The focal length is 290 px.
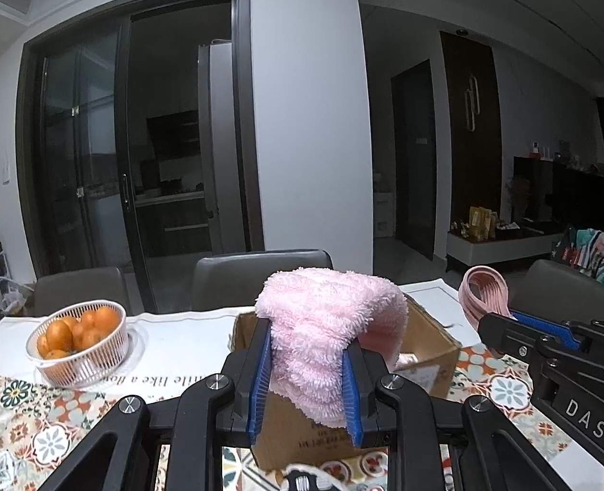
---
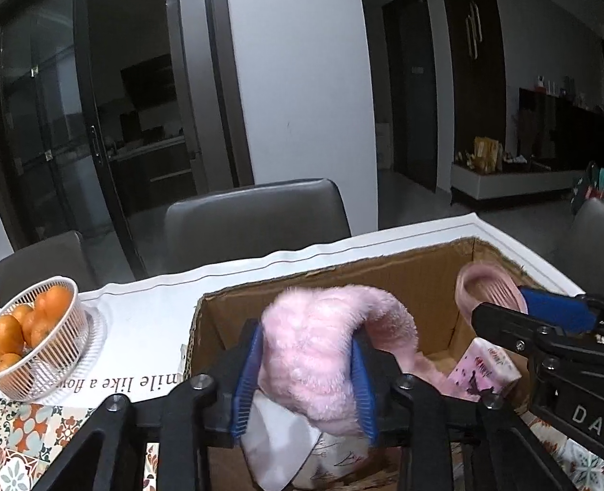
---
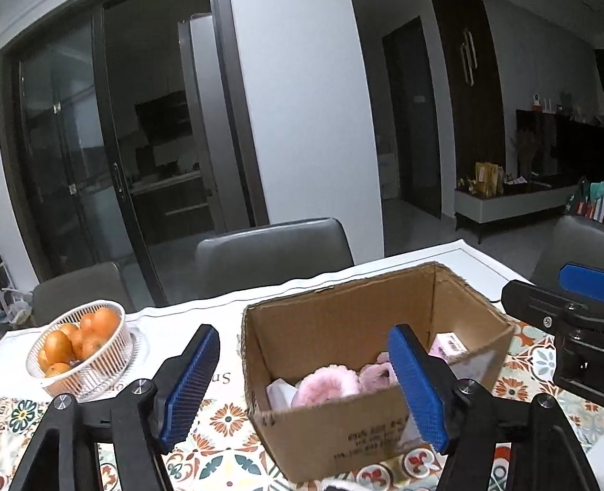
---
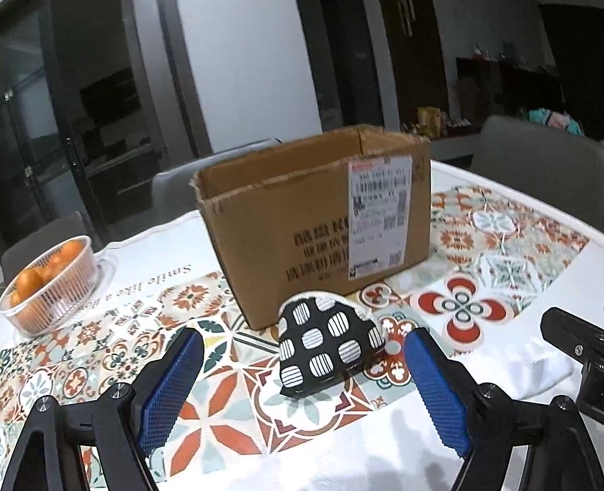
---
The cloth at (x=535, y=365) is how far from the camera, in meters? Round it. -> 0.2 m
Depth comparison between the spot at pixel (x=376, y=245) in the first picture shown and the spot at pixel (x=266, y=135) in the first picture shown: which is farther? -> the spot at pixel (x=376, y=245) in the first picture shown
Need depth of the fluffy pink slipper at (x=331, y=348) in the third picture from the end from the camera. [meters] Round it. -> 0.1 m
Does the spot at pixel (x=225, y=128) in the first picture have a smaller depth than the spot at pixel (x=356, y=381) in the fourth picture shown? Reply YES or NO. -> NO
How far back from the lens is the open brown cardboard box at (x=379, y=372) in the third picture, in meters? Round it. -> 0.3 m
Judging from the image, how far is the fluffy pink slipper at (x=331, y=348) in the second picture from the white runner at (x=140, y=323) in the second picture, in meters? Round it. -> 0.4 m
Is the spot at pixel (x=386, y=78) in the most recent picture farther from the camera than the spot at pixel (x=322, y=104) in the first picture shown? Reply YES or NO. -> YES
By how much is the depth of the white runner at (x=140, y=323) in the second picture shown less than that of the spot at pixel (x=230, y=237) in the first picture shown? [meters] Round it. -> 1.2 m
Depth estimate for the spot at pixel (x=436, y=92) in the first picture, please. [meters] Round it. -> 2.3 m
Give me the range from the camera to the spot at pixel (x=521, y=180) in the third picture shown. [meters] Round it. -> 2.1 m
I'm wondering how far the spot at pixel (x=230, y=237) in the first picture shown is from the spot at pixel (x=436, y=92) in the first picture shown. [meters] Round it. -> 2.3 m
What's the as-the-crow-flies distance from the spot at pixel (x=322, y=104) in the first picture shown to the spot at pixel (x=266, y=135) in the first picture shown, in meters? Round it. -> 0.3 m
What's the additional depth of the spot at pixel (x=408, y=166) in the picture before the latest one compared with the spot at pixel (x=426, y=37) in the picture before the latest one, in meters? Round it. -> 1.2 m
